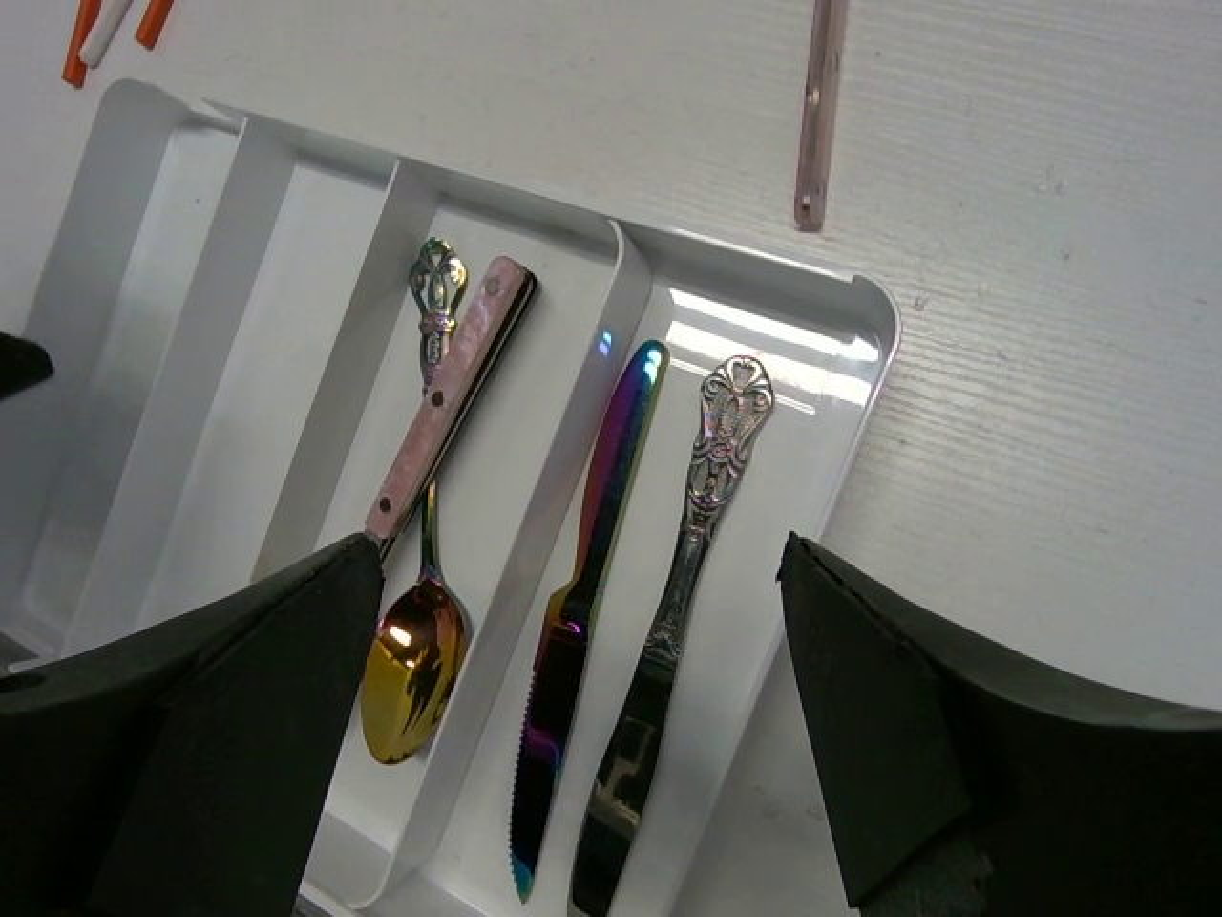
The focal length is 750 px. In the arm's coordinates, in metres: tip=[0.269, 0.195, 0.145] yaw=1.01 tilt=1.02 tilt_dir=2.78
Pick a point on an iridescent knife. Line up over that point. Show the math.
Iridescent knife: at (631, 411)
Spot straight below the gripper: (703, 549)
Offset right in the picture ≈ -0.027 m
Offset up in the picture ≈ 0.050 m
Picture right, in the arm's axes = (cos(yaw), sin(yaw)) = (cos(1.01), sin(1.01)) = (0.532, 0.847)
Picture up, in the arm's axes = (-sin(yaw), cos(yaw)) = (-0.847, 0.532)
Move = offset right · picture right + offset up · picture up = -0.027 · (0.532, 0.847) + 0.050 · (-0.847, 0.532) = (-0.057, 0.004) m
Goal = tip + move = (0.269, 0.195) + (-0.057, 0.004) = (0.212, 0.199) m
Length of the move = √((-0.057)² + 0.004²) = 0.057 m
Lined up to begin with (within 0.02 m)? 0.057 ≥ 0.02, so no
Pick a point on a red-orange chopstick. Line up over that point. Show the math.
Red-orange chopstick: at (73, 52)
Spot straight below the gripper: (703, 549)
Offset right in the picture ≈ -0.325 m
Offset up in the picture ≈ 0.252 m
Picture right, in the arm's axes = (cos(yaw), sin(yaw)) = (cos(1.01), sin(1.01)) = (0.532, 0.847)
Picture up, in the arm's axes = (-sin(yaw), cos(yaw)) = (-0.847, 0.532)
Move = offset right · picture right + offset up · picture up = -0.325 · (0.532, 0.847) + 0.252 · (-0.847, 0.532) = (-0.386, -0.141) m
Goal = tip + move = (0.269, 0.195) + (-0.386, -0.141) = (-0.117, 0.054) m
Length of the move = √((-0.386)² + (-0.141)²) = 0.411 m
Lined up to begin with (within 0.02 m)? 0.411 ≥ 0.02, so no
